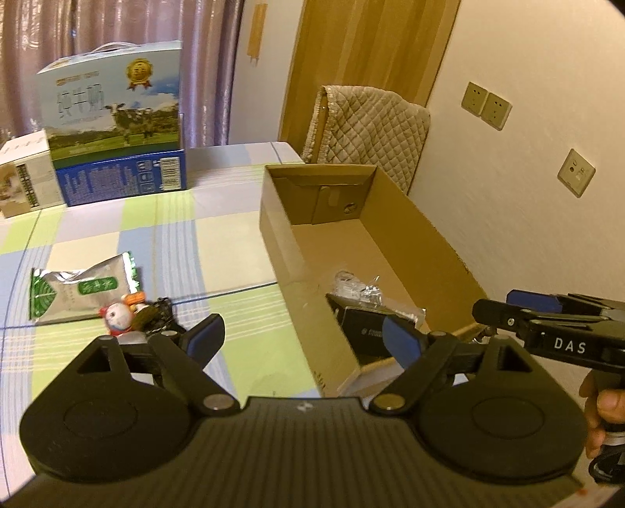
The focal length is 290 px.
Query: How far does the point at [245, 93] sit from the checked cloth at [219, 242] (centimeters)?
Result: Approximately 88.0 cm
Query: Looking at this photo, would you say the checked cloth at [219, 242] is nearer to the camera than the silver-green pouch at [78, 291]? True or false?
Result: False
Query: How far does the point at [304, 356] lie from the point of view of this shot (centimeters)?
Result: Approximately 36.1 cm
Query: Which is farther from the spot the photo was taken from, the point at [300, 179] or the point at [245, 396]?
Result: The point at [300, 179]
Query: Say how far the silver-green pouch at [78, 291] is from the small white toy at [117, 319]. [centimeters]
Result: Approximately 8.0 cm
